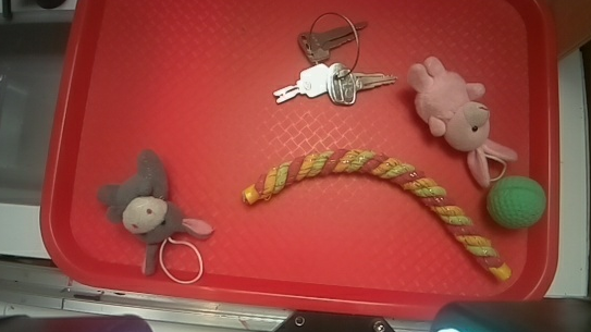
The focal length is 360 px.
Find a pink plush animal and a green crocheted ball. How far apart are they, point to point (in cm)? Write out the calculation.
Pink plush animal: at (455, 117), depth ≈ 27.1 cm
Green crocheted ball: at (515, 201), depth ≈ 25.6 cm
Difference across the image ≈ 7.6 cm
Depth difference = 27.1 − 25.6 = 1.5 cm
Straight-line distance = √(difference across the image² + depth difference²) = √(7.6² + 1.5²) = 7.7 cm
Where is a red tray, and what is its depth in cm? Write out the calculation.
Location: (195, 66)
Edge pixels: (58, 106), (558, 148)
Span in pixels = √((558 − 58)² + (148 − 106)²) = 502 px
True span ≈ 40.7 cm
Depth = focal length × true span / span in pixels = 360 × 40.7 / 502 = 29.2 cm
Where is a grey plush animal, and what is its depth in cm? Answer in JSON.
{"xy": [147, 209], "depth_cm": 26.5}
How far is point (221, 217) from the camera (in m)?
0.287
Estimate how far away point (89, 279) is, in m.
0.275
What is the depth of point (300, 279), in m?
0.282
